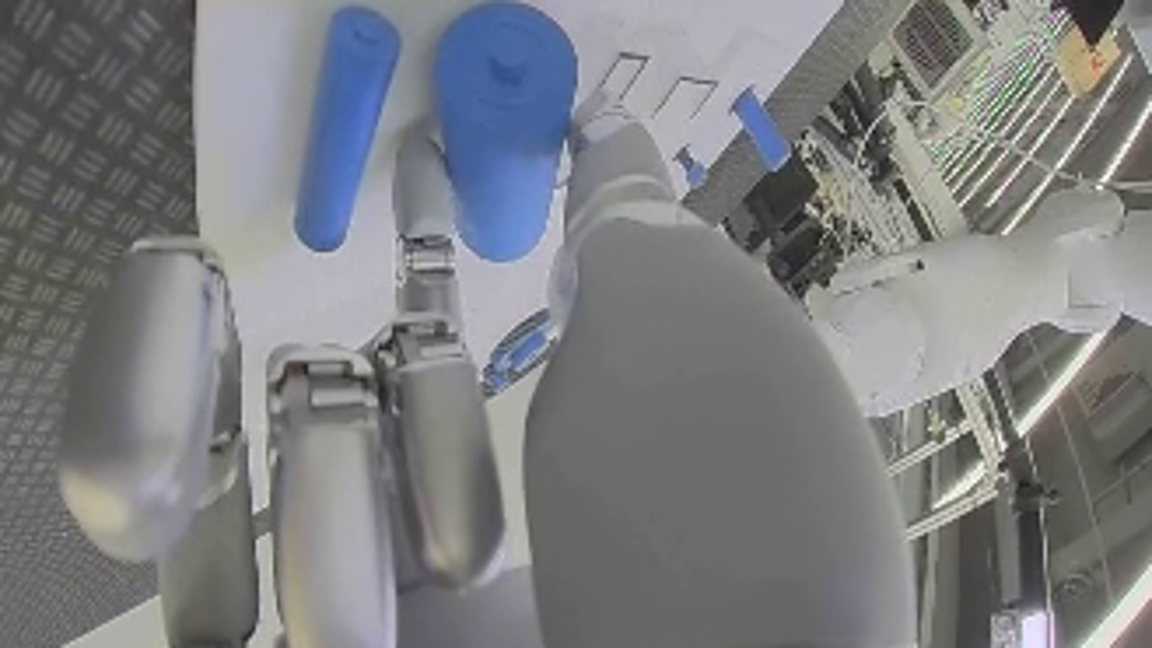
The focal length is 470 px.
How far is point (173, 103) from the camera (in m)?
0.08
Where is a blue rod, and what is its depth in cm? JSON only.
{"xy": [344, 131], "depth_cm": 9.5}
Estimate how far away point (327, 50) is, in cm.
8.6
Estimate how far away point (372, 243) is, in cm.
15.2
